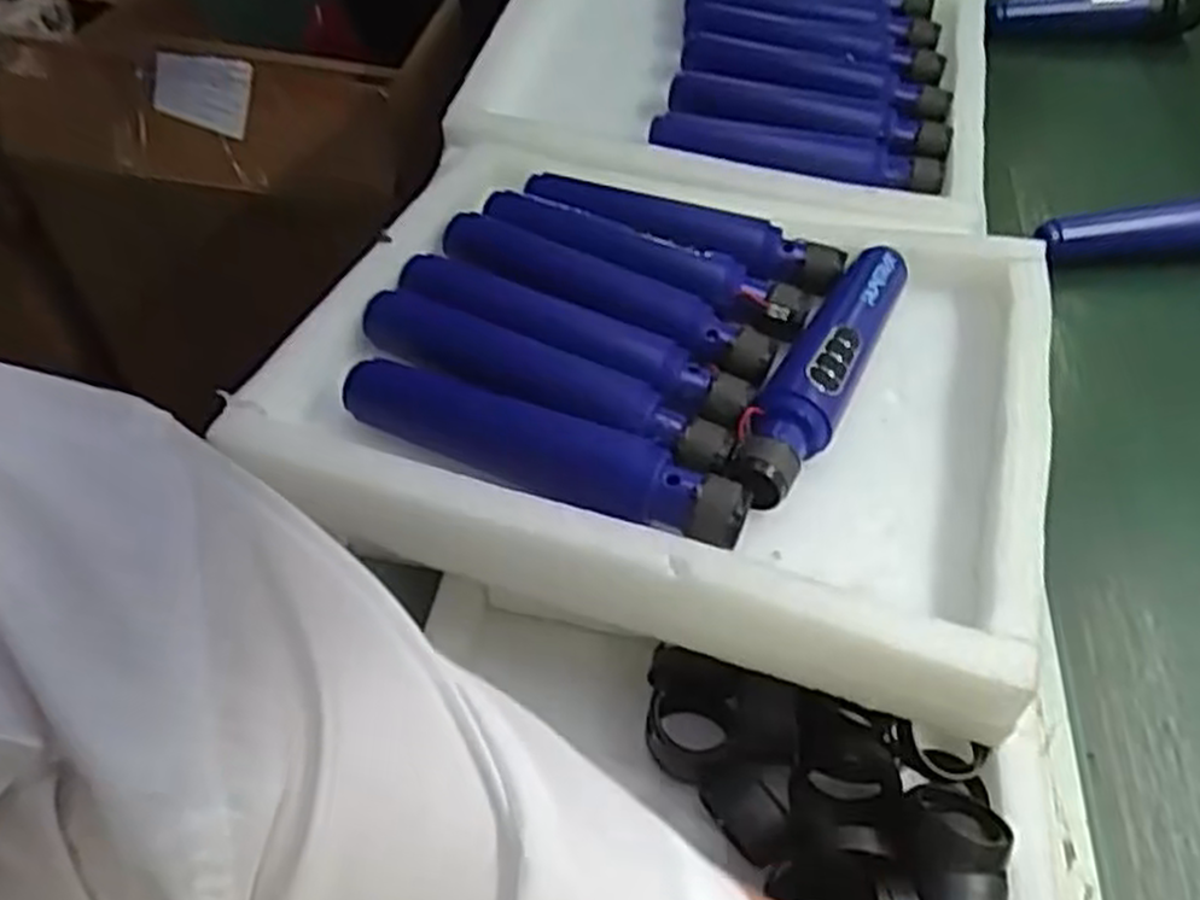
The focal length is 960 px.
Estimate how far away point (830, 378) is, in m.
0.472
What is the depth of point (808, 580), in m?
0.475
